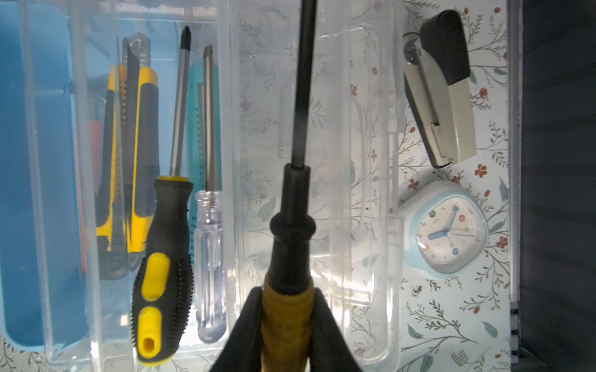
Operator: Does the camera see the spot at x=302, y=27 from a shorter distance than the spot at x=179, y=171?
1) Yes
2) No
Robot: 1
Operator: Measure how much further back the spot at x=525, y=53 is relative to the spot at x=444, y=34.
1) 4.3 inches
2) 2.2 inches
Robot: 1
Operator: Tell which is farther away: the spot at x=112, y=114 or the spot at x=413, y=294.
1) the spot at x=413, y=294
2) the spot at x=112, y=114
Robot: 1
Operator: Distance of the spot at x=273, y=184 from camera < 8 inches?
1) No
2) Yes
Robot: 1
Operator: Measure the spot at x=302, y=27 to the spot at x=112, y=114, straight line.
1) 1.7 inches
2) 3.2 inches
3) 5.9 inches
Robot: 3
